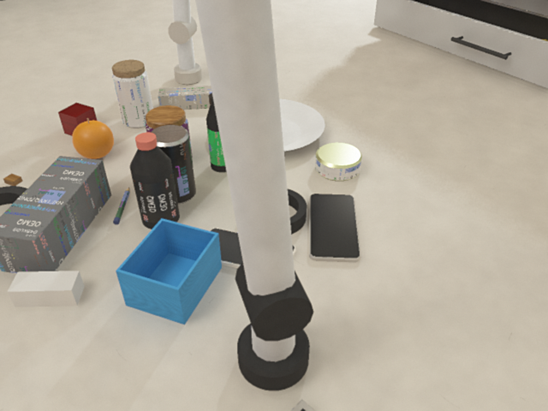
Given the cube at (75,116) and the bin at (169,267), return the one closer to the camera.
the bin
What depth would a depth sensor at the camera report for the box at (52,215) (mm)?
698 millimetres
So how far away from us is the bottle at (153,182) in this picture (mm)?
728 millimetres
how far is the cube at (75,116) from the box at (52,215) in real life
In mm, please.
352 millimetres
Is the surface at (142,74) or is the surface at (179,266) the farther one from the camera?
the surface at (142,74)
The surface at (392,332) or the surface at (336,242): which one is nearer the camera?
the surface at (392,332)
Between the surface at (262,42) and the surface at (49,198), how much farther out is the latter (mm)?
403 millimetres
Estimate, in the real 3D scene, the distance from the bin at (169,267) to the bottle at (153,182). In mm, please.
129 millimetres
